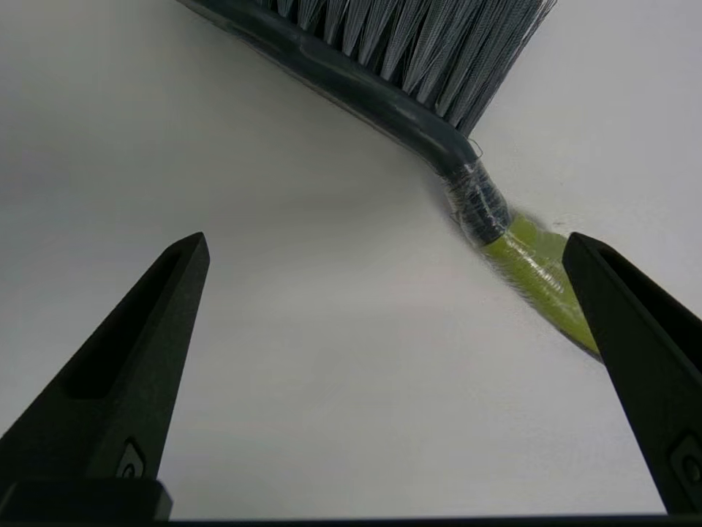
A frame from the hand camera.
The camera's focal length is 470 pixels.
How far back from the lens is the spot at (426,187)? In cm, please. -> 21.0 centimetres
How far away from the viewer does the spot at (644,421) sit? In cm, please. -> 8.8 centimetres
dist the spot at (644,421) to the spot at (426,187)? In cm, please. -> 14.0 centimetres
